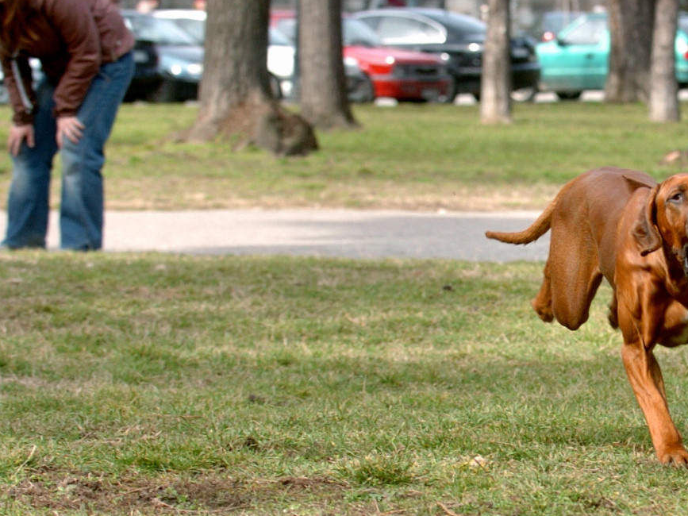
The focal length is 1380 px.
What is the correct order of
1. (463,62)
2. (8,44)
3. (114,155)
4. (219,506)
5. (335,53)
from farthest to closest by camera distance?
(463,62), (335,53), (114,155), (8,44), (219,506)

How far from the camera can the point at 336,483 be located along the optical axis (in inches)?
148

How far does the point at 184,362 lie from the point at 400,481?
2118 mm

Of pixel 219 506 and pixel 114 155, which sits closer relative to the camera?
pixel 219 506

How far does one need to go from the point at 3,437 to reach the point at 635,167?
9.86m

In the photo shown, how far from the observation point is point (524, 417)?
449 centimetres

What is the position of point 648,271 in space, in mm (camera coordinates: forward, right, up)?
(3766, 838, -38)

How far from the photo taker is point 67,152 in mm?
8102

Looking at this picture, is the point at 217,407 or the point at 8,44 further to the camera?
the point at 8,44

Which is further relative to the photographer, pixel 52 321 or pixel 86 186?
pixel 86 186

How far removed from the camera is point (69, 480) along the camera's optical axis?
3.80 metres

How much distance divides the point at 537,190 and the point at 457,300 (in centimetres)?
502

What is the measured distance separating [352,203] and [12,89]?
11.6 ft

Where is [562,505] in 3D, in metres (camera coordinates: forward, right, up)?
(3.51, 0.56, -0.63)

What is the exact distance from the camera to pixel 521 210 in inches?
412

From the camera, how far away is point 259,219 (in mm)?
10197

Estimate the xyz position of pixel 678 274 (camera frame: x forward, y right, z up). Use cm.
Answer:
(369, 90, -4)

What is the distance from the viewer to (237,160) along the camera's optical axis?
14.0 metres

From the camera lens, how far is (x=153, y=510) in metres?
3.57

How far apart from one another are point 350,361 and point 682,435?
5.83ft

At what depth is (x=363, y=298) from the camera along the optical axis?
689 centimetres

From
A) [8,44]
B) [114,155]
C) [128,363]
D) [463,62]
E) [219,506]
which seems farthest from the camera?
[463,62]

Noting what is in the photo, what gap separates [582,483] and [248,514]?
90 centimetres
